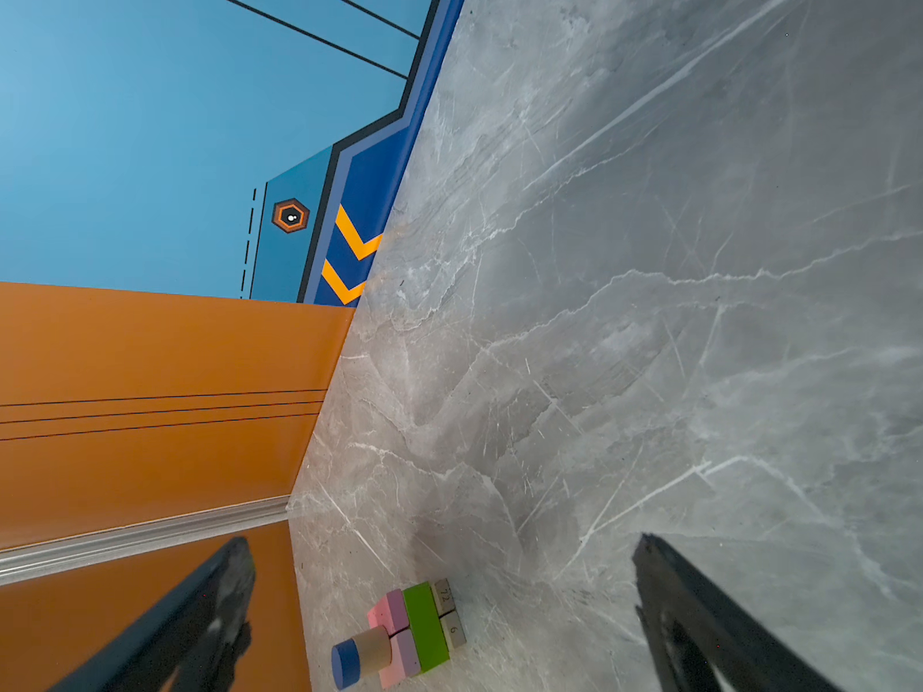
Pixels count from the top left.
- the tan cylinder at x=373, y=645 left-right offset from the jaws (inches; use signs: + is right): -2
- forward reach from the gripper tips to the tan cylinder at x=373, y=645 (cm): 13
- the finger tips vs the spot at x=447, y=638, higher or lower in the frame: higher
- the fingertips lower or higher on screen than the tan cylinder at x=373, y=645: higher
